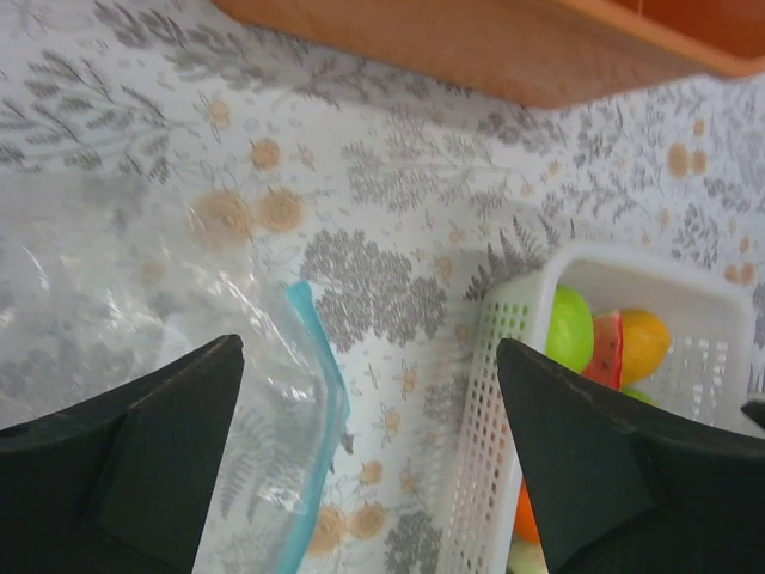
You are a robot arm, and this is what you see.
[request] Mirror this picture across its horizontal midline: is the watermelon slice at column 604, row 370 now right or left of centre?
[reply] right
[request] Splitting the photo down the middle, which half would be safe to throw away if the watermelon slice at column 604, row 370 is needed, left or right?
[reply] left
